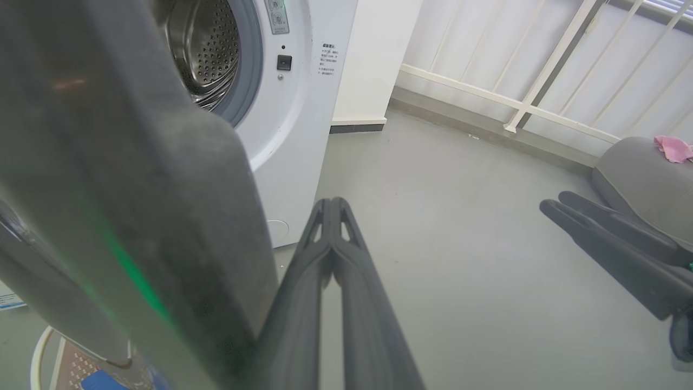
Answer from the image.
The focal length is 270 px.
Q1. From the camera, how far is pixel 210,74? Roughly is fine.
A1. About 71 cm.

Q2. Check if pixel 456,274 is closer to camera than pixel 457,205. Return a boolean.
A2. True

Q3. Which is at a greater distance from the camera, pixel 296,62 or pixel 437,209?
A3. Pixel 437,209.

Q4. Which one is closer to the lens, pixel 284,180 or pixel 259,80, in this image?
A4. Pixel 259,80.

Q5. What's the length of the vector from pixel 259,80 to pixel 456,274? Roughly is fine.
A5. About 74 cm.

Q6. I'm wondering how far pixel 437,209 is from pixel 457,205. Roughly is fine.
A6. About 11 cm.

